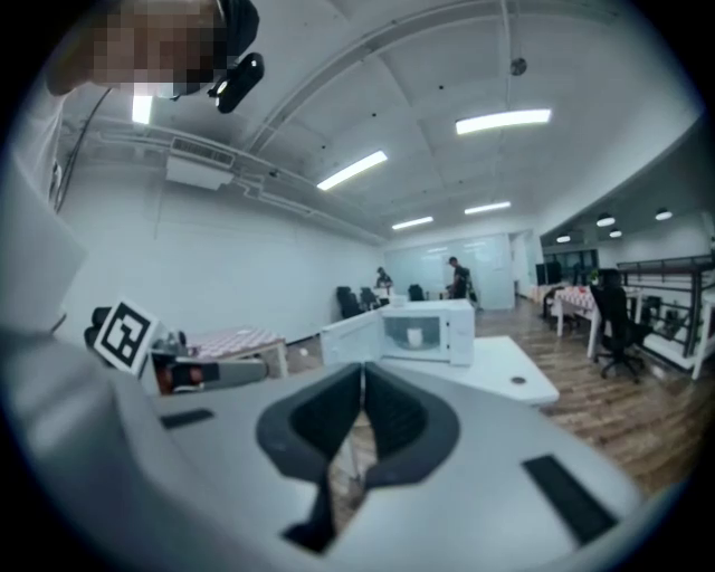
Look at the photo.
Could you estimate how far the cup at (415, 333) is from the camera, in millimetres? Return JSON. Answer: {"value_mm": 783}
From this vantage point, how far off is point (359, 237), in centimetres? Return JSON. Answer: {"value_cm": 559.4}
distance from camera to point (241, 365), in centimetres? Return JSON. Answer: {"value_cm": 14.3}
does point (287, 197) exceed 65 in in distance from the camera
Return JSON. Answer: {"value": true}
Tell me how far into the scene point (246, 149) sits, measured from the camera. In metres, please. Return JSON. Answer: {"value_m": 1.822}
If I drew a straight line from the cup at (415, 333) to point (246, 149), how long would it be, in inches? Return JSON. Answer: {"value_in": 124.6}
